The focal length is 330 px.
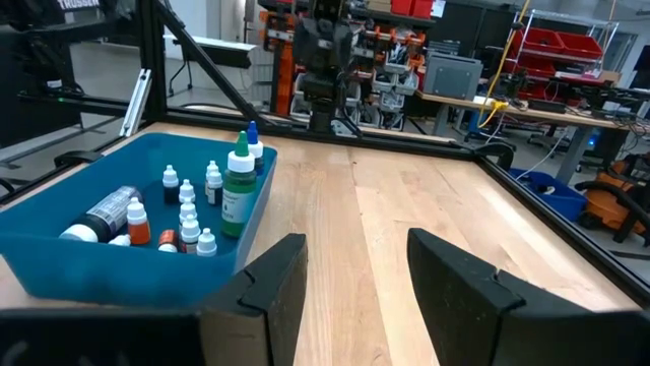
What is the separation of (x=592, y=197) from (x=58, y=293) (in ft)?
9.906

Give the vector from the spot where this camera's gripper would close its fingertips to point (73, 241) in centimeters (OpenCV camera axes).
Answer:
(-18.4, 2.0, 11.4)

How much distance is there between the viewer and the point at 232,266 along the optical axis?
243 millimetres

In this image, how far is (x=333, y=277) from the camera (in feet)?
1.098

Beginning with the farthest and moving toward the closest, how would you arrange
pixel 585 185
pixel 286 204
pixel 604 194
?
pixel 585 185 > pixel 604 194 > pixel 286 204

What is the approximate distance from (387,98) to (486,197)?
1796 millimetres

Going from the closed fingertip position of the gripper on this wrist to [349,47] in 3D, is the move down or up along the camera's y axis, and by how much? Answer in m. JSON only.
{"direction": "up", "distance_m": 0.240}

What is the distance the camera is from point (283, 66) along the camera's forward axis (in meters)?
2.498

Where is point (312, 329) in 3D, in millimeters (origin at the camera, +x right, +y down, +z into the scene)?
(-12, 120, 272)

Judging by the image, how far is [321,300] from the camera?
303 millimetres

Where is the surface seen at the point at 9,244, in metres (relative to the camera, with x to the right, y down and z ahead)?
(-0.219, 0.041, 0.225)

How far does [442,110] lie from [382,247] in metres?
2.296

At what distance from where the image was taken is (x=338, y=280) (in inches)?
13.03

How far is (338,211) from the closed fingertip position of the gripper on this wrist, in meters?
0.348

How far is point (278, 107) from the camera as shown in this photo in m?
2.631

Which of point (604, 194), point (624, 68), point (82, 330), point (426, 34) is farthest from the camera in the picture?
point (624, 68)

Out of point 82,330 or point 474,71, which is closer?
point 82,330

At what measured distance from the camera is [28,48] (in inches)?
25.14

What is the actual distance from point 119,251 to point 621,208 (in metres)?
2.956

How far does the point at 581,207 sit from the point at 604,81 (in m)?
1.571

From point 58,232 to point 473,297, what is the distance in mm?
365

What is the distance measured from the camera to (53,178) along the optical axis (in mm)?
433

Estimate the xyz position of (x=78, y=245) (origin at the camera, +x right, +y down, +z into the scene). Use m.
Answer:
(-0.171, 0.042, 0.224)

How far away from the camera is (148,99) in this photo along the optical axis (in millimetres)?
676

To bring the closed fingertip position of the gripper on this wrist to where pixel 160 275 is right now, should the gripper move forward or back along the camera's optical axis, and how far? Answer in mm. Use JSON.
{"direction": "forward", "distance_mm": 125}

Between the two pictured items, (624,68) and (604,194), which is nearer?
(604,194)

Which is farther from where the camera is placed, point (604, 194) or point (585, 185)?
point (585, 185)
